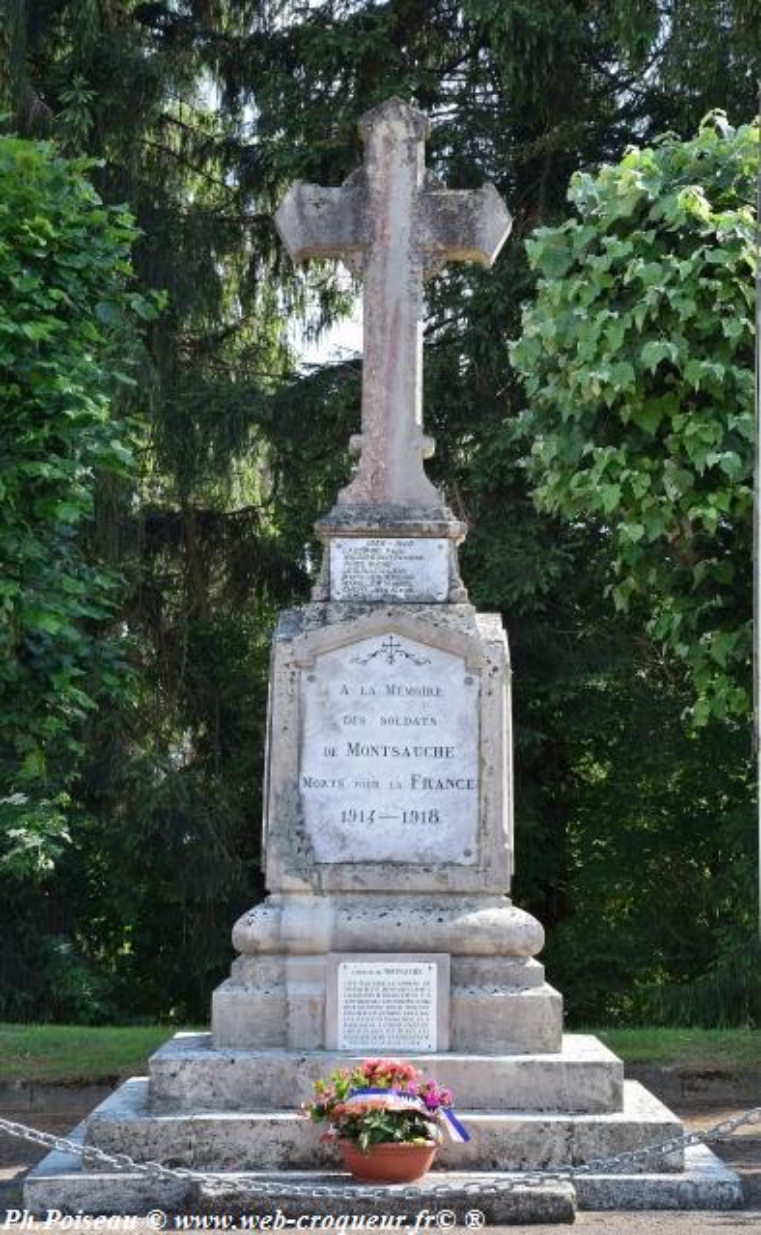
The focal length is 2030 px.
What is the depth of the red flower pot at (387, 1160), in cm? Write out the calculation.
Endpoints: (340, 1153), (435, 1155)
Real size ≈ 35.3 cm
Apparent size = √((435 - 340)² + (1155 - 1153)²) = 95 px
Depth = focal length · real size / apparent size = 2030 · 35.3 / 95 = 754.3 cm
